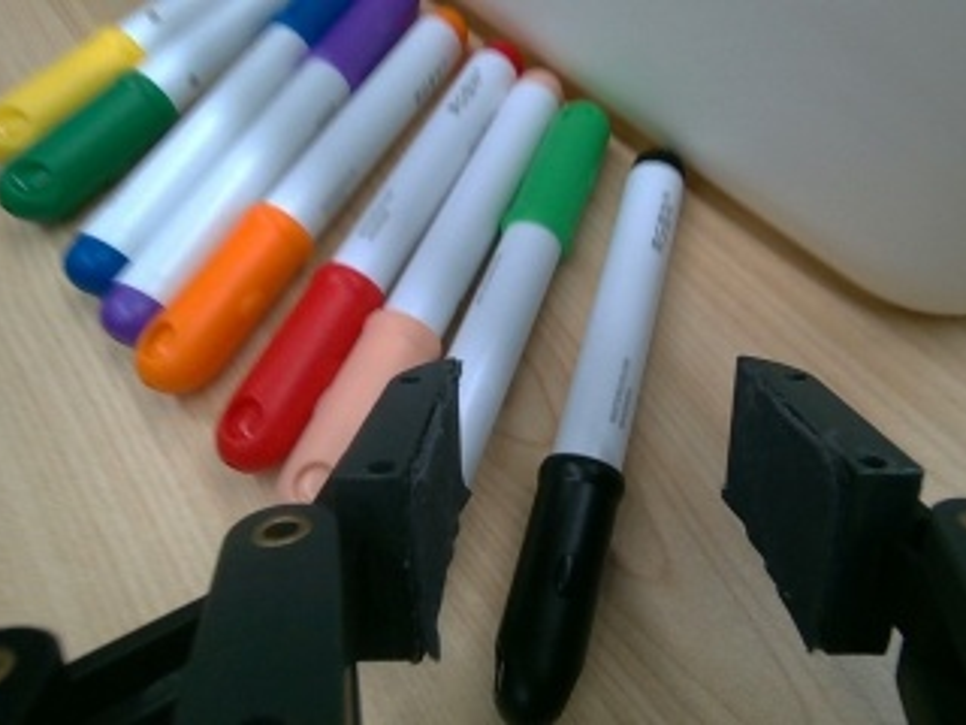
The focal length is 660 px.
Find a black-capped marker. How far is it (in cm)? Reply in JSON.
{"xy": [544, 626], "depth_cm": 10.8}
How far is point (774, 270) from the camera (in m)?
0.169
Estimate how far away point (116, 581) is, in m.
0.127
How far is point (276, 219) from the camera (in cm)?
15.1
